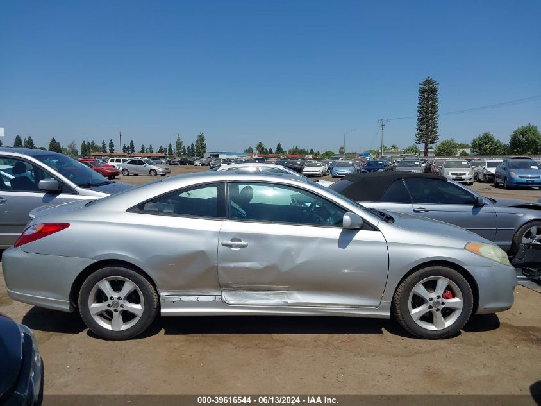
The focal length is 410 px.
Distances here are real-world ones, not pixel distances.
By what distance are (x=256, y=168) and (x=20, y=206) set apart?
17.2ft

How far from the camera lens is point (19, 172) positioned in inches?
251

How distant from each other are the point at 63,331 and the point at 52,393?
109cm

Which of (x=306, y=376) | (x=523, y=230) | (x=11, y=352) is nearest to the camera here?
(x=11, y=352)

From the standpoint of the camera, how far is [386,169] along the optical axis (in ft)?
116

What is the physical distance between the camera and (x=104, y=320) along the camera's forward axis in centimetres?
369

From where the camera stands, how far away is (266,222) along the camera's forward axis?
3.67m

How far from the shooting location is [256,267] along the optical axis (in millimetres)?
3576

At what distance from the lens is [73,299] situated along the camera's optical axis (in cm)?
369

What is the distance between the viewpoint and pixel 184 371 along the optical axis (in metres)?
3.21

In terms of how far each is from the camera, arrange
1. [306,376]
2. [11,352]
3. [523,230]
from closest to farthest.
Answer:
[11,352] < [306,376] < [523,230]

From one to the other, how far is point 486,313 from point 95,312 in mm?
3605

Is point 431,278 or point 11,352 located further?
point 431,278

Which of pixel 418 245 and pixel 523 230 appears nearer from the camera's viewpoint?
pixel 418 245

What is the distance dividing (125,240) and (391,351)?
253 cm

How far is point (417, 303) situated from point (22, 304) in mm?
4263

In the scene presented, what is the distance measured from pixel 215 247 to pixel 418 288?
187 cm

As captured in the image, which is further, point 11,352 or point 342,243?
point 342,243

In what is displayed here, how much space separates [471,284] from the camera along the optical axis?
148 inches

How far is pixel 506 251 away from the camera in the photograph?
6.50 metres

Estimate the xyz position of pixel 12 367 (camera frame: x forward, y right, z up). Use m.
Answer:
(1.99, -1.26, -0.80)

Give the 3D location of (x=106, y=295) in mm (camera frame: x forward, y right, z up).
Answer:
(3644, -1478, -830)

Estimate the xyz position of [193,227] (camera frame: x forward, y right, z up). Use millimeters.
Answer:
(3641, -688, -219)
